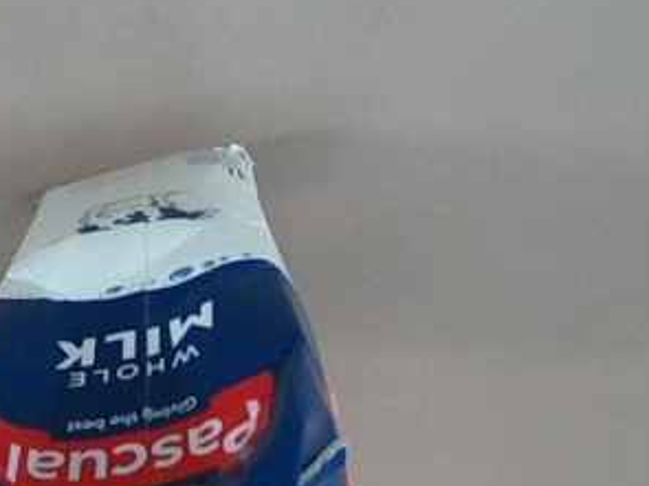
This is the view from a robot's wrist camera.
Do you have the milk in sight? Yes.
